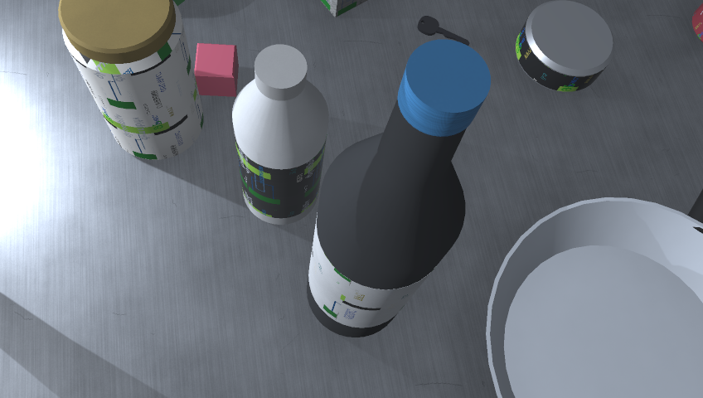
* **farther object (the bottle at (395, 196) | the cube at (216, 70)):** The cube
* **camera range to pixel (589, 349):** 48.9 cm
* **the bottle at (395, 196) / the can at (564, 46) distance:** 36.5 cm
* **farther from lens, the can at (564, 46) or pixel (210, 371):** The can at (564, 46)
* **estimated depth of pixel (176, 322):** 46.7 cm
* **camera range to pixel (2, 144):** 50.7 cm
